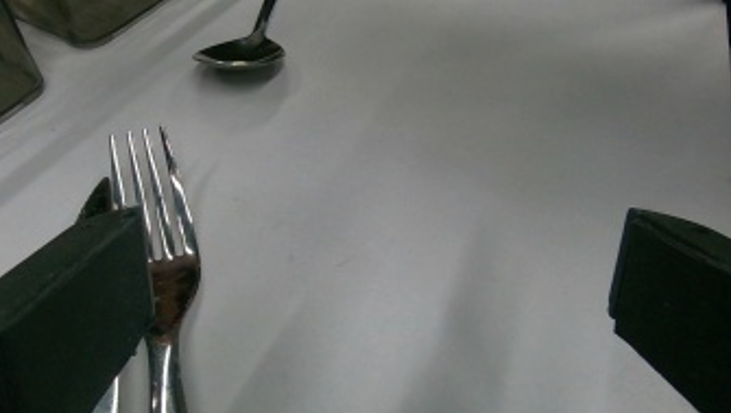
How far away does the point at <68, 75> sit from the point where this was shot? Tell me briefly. Roughly 7.4 inches from the viewpoint.
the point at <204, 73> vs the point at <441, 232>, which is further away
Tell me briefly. The point at <204, 73>.
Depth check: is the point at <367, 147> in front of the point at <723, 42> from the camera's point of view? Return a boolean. true
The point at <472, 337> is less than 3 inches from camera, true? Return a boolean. false
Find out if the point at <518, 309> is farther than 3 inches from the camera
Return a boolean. true
